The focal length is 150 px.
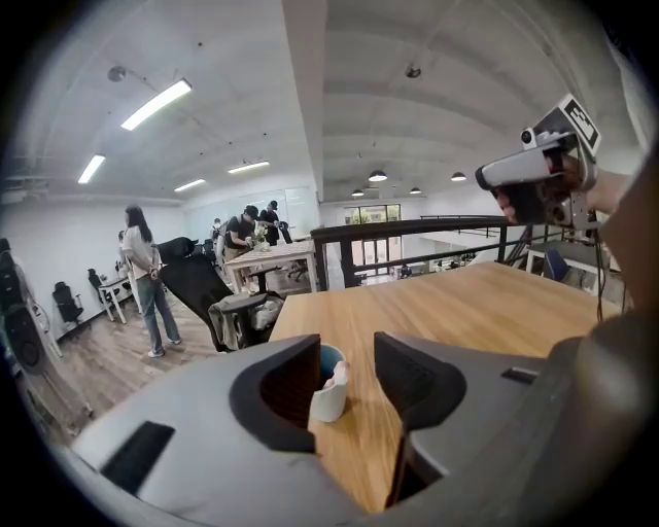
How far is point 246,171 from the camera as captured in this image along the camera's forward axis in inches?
167.12

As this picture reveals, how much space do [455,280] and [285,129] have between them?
461.4 cm

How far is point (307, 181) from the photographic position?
473.5 cm

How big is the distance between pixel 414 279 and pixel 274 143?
4952mm

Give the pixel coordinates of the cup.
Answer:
(327, 390)

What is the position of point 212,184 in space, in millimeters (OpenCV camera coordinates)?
(-4181, -2636, 4131)

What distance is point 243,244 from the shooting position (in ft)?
7.560

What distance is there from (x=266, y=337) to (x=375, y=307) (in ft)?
2.320

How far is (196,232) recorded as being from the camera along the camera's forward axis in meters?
4.246

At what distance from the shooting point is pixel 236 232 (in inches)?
87.77

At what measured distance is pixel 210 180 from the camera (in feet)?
13.323

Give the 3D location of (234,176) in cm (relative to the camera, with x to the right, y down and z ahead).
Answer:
(-336.2, -284.3, 421.8)

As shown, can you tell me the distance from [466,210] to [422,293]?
7120 mm

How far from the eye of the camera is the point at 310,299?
24.94 inches

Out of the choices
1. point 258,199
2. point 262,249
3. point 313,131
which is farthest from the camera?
point 258,199

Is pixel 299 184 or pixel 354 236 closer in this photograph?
pixel 354 236

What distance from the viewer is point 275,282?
3001 millimetres

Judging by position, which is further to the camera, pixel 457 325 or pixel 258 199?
pixel 258 199
